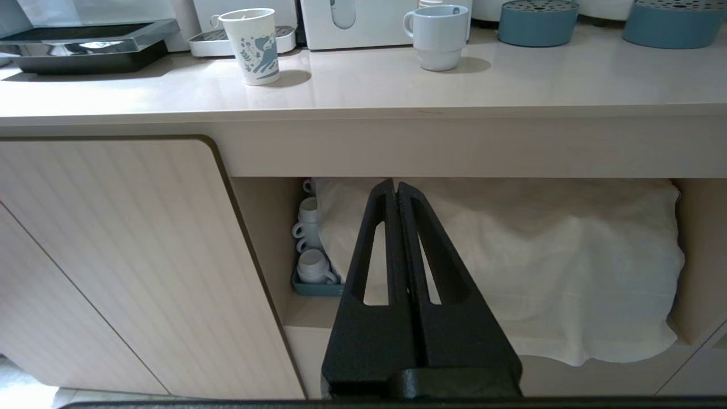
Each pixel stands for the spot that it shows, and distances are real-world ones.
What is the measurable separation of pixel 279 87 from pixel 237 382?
0.792 metres

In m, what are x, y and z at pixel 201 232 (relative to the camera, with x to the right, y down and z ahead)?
(-0.268, 0.042, 0.612)

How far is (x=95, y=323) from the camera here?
85.4 cm

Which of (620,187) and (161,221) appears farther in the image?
(620,187)

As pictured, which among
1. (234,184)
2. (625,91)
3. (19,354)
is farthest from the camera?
(19,354)

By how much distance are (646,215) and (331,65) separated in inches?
25.61

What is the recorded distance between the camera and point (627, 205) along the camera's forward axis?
2.336 ft

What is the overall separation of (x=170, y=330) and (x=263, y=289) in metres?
0.308

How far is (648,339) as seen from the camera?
2.315 ft

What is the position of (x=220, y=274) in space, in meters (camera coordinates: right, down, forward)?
(-0.262, 0.122, 0.675)

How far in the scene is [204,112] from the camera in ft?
1.580

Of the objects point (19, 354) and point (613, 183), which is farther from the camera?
point (19, 354)

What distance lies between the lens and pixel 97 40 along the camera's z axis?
23.01 inches

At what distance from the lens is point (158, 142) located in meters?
0.507

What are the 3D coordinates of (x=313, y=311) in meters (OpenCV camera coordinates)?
(-0.111, 0.231, 0.821)

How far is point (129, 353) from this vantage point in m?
0.927

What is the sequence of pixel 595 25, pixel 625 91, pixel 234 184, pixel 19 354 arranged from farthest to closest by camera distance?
pixel 19 354
pixel 595 25
pixel 234 184
pixel 625 91

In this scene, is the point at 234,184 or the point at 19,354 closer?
the point at 234,184

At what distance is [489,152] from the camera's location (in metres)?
0.481

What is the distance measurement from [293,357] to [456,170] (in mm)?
621

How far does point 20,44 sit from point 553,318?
1057 millimetres

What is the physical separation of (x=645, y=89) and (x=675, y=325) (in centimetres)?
54.6

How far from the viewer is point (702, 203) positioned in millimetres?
677
